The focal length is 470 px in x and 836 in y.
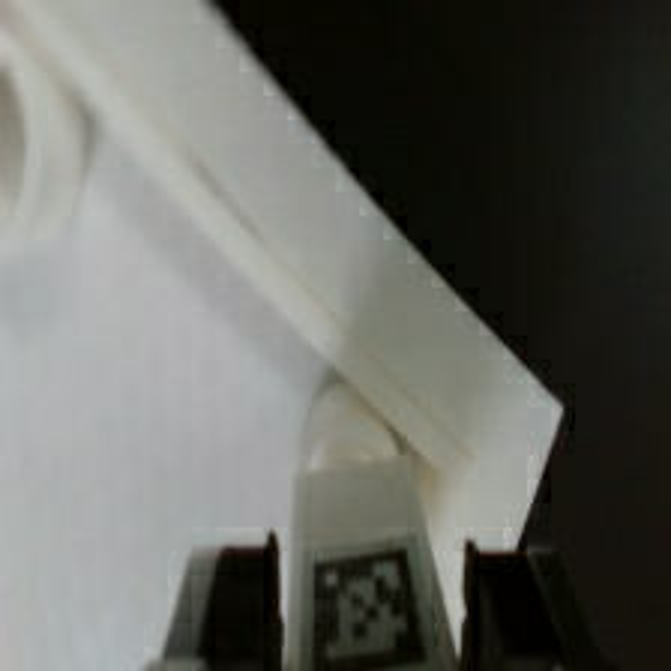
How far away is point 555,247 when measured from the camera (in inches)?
6.32

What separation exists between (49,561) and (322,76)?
0.417 ft

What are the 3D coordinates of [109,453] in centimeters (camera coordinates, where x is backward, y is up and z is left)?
(-15.5, -2.3, 7.5)

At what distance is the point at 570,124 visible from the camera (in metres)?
0.157

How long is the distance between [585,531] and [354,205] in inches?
4.42

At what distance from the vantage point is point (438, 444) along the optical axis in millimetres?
136

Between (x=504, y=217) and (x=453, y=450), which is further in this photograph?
(x=504, y=217)

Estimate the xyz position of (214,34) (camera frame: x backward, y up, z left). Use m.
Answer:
(-0.121, 0.043, 0.032)

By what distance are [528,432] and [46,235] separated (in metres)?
0.143

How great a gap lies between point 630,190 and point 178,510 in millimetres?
164

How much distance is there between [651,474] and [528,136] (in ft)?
0.274

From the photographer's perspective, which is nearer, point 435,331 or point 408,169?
point 435,331

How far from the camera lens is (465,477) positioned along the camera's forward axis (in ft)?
0.451

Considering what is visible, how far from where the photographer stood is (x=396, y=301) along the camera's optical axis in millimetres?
132

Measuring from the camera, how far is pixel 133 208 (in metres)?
0.148

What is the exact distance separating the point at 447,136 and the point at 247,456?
0.089 m

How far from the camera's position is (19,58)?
12.0 cm

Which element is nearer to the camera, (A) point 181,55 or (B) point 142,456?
(A) point 181,55

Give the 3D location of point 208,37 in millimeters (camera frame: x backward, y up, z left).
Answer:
(-121, 42, 34)

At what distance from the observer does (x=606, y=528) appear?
17.2 cm

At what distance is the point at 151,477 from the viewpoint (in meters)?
0.157
